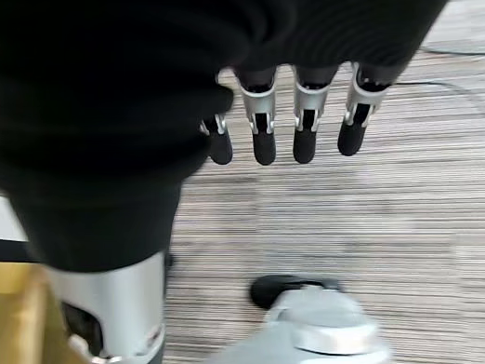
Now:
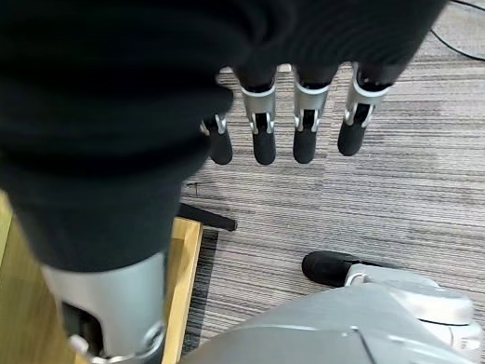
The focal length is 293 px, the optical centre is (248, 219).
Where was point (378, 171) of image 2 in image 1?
[309, 191]
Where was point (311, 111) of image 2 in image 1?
on the gripper
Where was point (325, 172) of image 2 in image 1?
[262, 196]
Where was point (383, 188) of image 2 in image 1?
[315, 206]
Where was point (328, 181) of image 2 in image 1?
[265, 204]
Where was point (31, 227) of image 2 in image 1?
on the gripper
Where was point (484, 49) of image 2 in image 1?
hidden
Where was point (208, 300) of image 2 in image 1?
hidden
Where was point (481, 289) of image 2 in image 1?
[412, 293]
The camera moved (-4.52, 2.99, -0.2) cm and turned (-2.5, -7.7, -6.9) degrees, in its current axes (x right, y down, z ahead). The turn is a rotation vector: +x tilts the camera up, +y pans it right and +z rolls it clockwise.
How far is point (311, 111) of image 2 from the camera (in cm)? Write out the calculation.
In image 1: it moves with the camera, so can't triangulate
Depth by eye ≈ 15.2 cm
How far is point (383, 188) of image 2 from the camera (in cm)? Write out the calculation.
In image 1: (315, 206)
Lens distortion: small
With the camera's turn undone = (315, 206) rotated by (2.5, 7.7, 6.9) degrees = (360, 203)
Disparity in x = 360 - 383 = -23 px
Pixels from centre = 360 - 248 = 112 px
Depth = (focal length × move right - pixels from centre × move ahead) / disparity = (293 × (-4.52) - 112 × (-0.2)) / (-23) = (-1324.36 - (-22.4)) / (-23) = -1301.96 / (-23) = 56.6 cm
